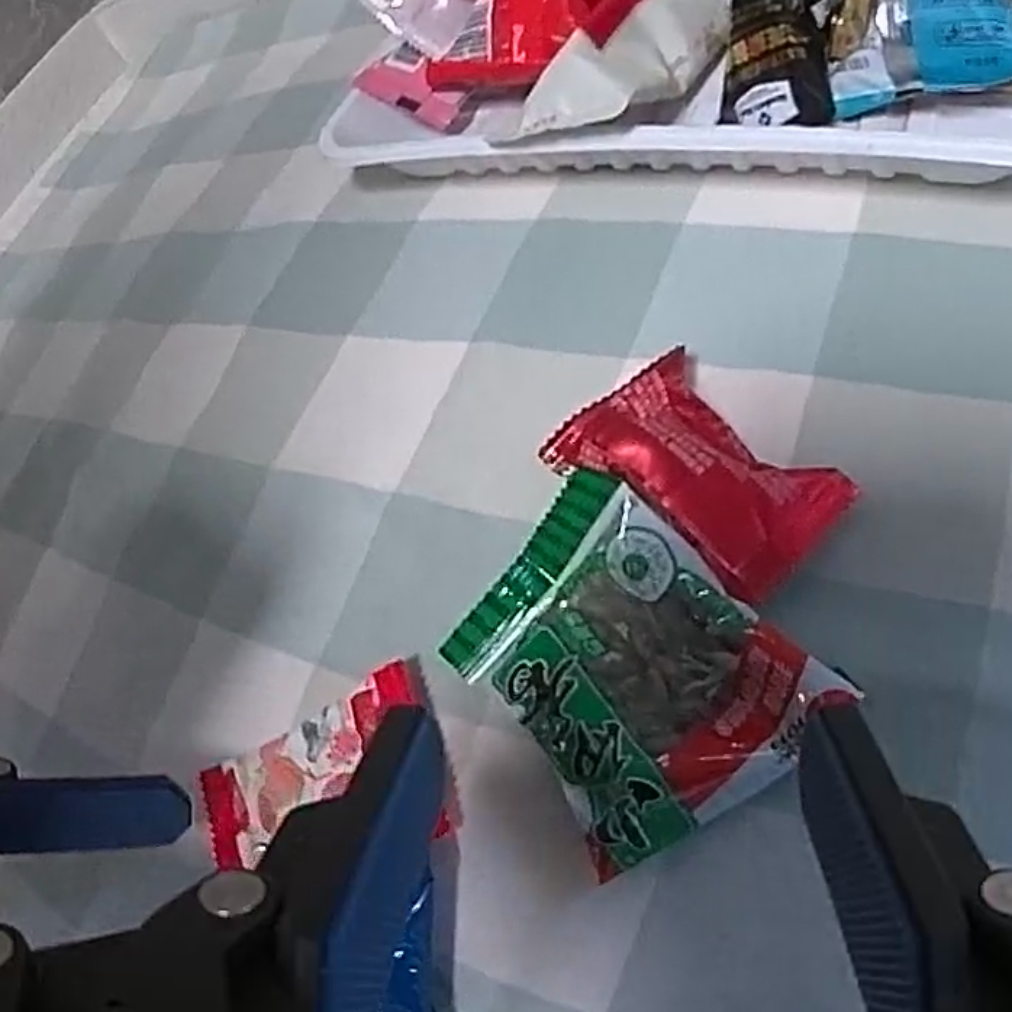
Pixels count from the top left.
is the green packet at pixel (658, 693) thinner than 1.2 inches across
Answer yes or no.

no

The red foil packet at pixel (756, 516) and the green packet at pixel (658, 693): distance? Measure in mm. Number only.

44

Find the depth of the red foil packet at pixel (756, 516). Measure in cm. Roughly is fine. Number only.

19

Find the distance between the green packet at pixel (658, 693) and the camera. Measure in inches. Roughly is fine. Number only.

7

